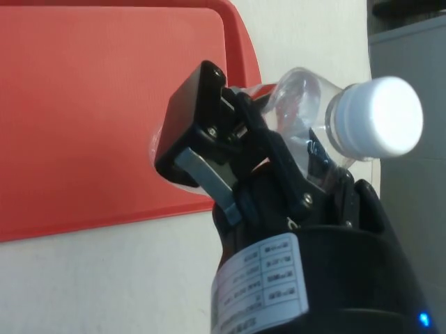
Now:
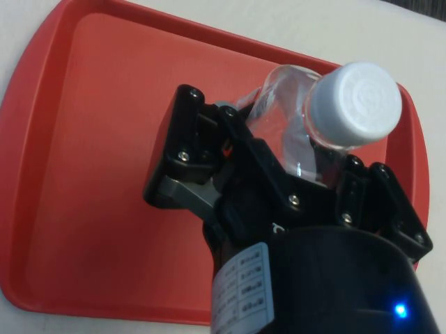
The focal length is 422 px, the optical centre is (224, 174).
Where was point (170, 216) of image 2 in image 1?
[53, 156]
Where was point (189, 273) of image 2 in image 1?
[81, 193]
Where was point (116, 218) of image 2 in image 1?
[10, 168]
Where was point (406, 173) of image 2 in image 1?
[241, 76]
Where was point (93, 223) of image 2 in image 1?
out of view
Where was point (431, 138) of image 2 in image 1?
[265, 37]
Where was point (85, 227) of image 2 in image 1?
out of view
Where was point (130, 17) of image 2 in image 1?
out of view
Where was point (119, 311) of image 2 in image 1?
[35, 231]
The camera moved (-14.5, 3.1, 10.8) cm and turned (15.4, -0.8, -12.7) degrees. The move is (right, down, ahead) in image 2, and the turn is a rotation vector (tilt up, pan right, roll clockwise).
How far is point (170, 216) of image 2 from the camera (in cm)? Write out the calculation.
Match in image 1: (53, 156)
Lens distortion: small
With the camera's turn undone = (53, 156) rotated by (-15.4, 0.8, 12.7) degrees = (53, 232)
Shift in x = 53 - 170 = -117 px
Pixels from centre = 53 - 224 = -171 px
Depth = (focal length * move right - pixels from centre * move ahead) / shift = (422 * (-14.5) - (-171) * 10.8) / (-117) = (-6119 - (-1846.8)) / (-117) = -4272.2 / (-117) = 36.5 cm
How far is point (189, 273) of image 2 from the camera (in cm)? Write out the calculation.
Match in image 1: (81, 193)
Lens distortion: small
With the camera's turn undone = (81, 193) rotated by (-15.4, 0.8, 12.7) degrees = (69, 276)
Shift in x = 69 - 189 = -120 px
Pixels from centre = 69 - 224 = -155 px
Depth = (focal length * move right - pixels from centre * move ahead) / shift = (422 * (-14.5) - (-155) * 10.8) / (-120) = (-6119 - (-1674)) / (-120) = -4445 / (-120) = 37.0 cm
